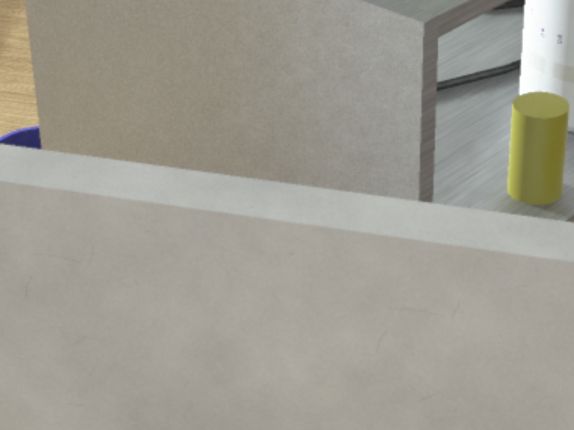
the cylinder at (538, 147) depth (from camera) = 30.9 in
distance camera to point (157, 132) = 30.9 in
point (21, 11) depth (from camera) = 114.1 in
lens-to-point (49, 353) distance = 19.8 in
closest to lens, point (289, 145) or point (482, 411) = Point (482, 411)
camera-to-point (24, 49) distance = 109.0 in
